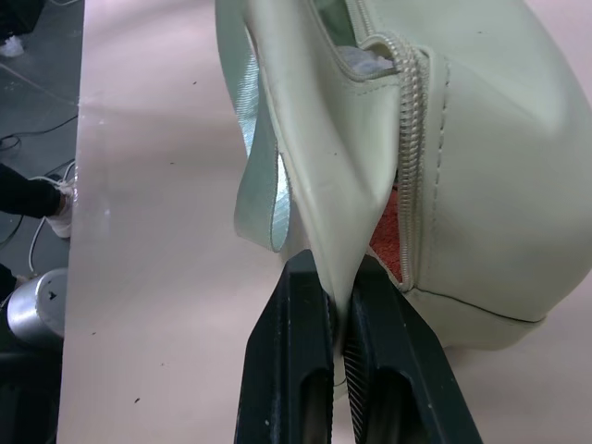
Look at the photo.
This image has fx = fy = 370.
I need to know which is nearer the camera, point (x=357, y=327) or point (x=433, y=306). point (x=357, y=327)
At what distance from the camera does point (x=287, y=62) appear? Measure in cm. 7.9 centimetres
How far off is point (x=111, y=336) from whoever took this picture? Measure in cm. 21.1 centimetres
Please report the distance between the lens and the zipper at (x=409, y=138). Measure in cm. 7.8 centimetres
